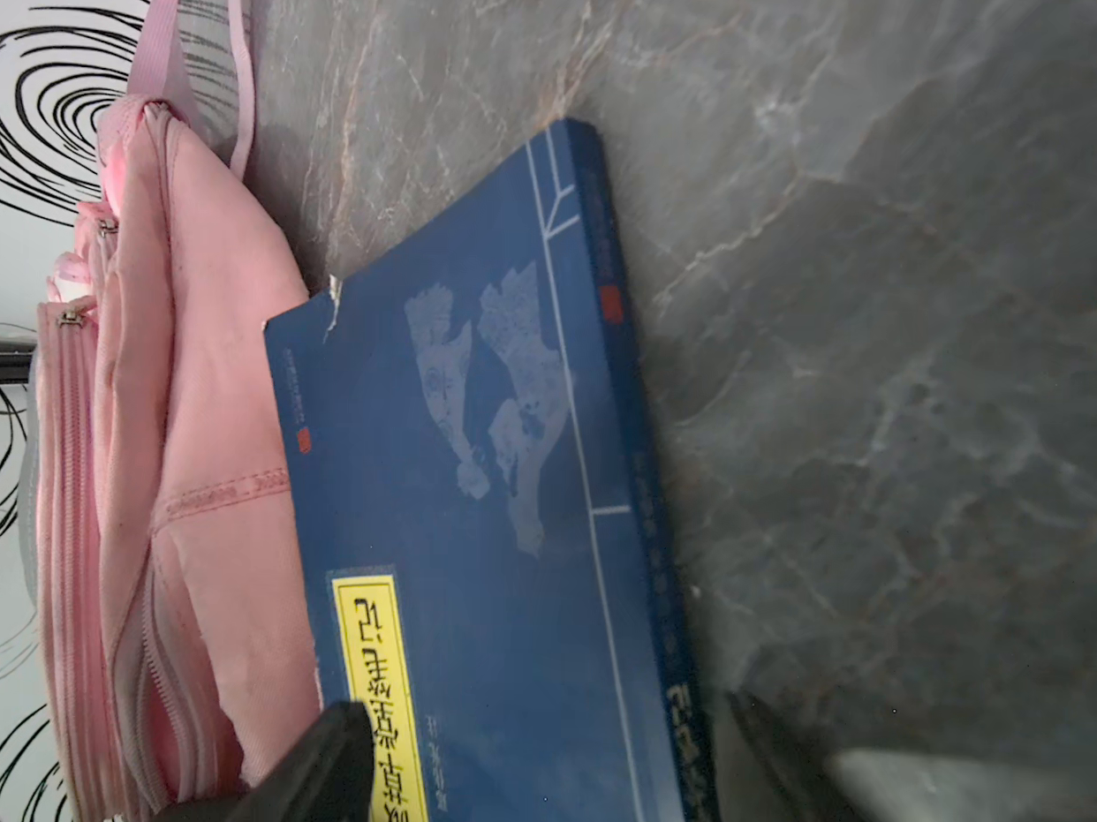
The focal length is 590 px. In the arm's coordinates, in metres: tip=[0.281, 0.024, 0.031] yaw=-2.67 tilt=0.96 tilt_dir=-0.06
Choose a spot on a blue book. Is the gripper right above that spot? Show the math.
Blue book: at (481, 518)
Going straight down, the gripper lands at: (609, 688)
Gap right in the picture ≈ -0.036 m
Gap up in the picture ≈ 0.023 m
Picture right, in the arm's axes = (cos(yaw), sin(yaw)) = (cos(-2.67), sin(-2.67)) = (-0.891, -0.454)
Picture up, in the arm's axes = (-sin(yaw), cos(yaw)) = (0.454, -0.891)
Move = gap right × picture right + gap up × picture up = -0.036 × (-0.891, -0.454) + 0.023 × (0.454, -0.891) = (0.043, -0.004) m
Target = tip + move = (0.281, 0.024) + (0.043, -0.004) = (0.324, 0.020) m
Length of the move = √(0.043² + (-0.004)²) = 0.043 m
Lined up (within 0.02 m)? 0.043 ≥ 0.02, so no
